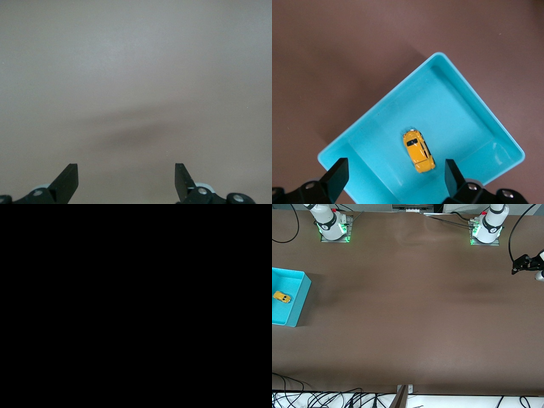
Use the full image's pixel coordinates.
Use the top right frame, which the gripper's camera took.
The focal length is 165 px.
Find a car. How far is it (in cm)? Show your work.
Pixel: (418, 151)
Opposite edges: (409, 131), (427, 170)
Span in pixels = √((427 - 409)² + (170 - 131)²) = 43 px
Real span ≈ 10.3 cm
Distance from the camera = focal length · real span / span in pixels = 165 · 10.3 / 43 = 39.5 cm
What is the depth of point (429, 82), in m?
0.381
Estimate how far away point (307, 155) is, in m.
0.448
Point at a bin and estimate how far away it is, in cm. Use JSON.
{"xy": [469, 91], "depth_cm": 29.3}
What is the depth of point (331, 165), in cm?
34.6
